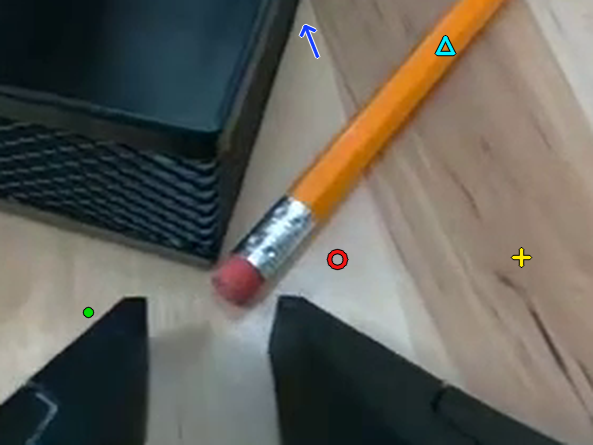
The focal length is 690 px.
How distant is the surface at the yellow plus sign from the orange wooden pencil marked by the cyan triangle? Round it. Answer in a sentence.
The orange wooden pencil marked by the cyan triangle and the surface at the yellow plus sign sit about 4 cm from each other.
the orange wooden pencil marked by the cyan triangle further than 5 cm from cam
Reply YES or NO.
YES
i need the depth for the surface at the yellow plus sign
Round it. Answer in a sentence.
The camera depth at the surface at the yellow plus sign is 11 cm.
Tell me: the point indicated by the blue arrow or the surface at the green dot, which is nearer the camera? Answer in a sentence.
In this photo, of the point indicated by the blue arrow and the surface at the green dot, the one closer to the camera is the surface at the green dot.
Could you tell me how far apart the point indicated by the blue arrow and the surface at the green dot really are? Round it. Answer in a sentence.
The Euclidean distance from the point indicated by the blue arrow to the surface at the green dot measures 7 cm.
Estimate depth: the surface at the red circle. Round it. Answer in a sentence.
The camera depth at the surface at the red circle is 11 cm.
